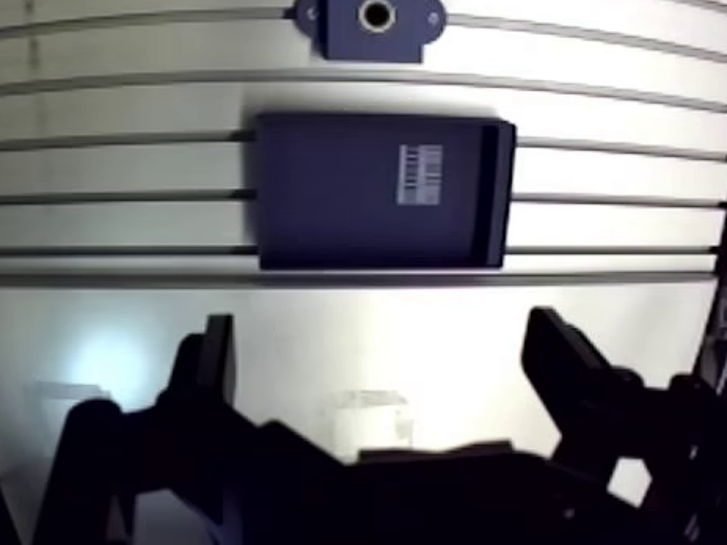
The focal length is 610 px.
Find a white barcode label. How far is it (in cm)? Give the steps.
Pixel: (421, 175)
Edges: (419, 145), (419, 204)
Apparent size = 204 - 145 = 59 px
Physical size ≈ 5.1 cm
Distance = focal length × physical size / apparent size = 610 × 5.1 / 59 = 52.7 cm
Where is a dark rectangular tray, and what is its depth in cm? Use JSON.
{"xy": [336, 190], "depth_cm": 49.7}
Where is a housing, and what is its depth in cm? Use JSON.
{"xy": [372, 13], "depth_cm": 43.2}
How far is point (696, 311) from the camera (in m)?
0.525
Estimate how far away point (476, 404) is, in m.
0.569
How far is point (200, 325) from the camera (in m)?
0.536
